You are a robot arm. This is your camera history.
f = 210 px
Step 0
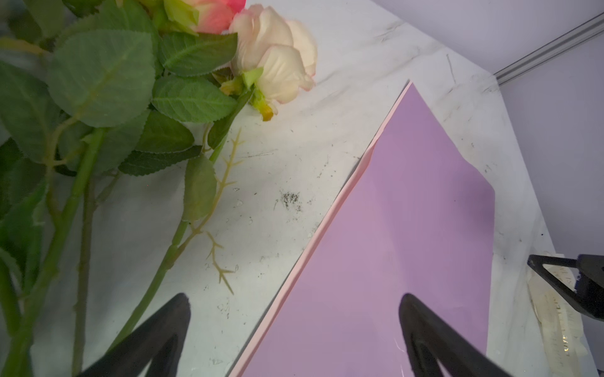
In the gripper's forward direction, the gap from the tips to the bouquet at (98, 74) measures 2.7 inches.
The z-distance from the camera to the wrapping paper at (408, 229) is 10.2 inches.
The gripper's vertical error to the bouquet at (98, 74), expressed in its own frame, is 3.4 inches up.
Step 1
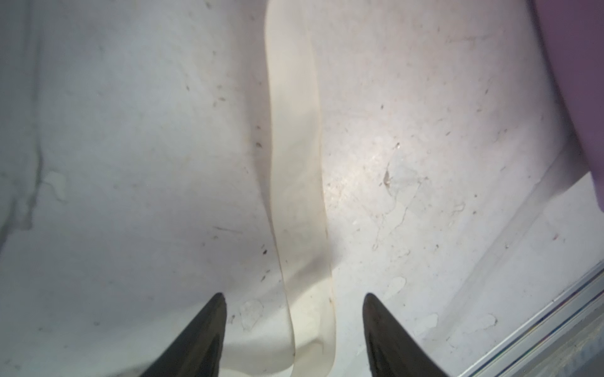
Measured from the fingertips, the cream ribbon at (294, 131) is 2.8 inches away.
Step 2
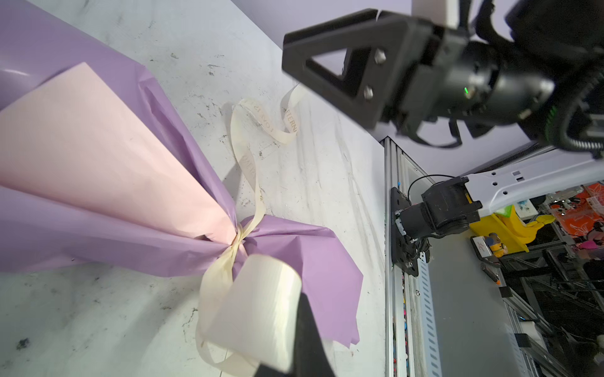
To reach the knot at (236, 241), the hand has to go left.
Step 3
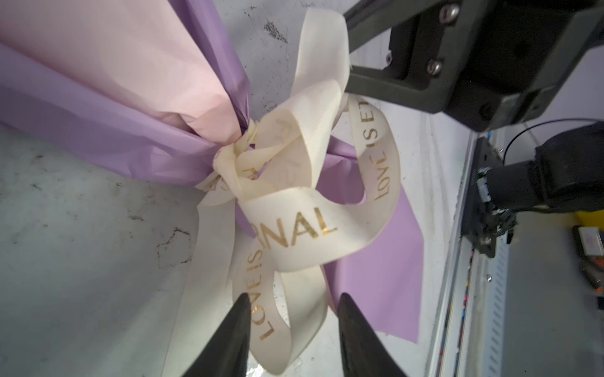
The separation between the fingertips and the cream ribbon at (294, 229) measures 1.5 inches.
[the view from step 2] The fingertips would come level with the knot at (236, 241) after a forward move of 3.7 inches.
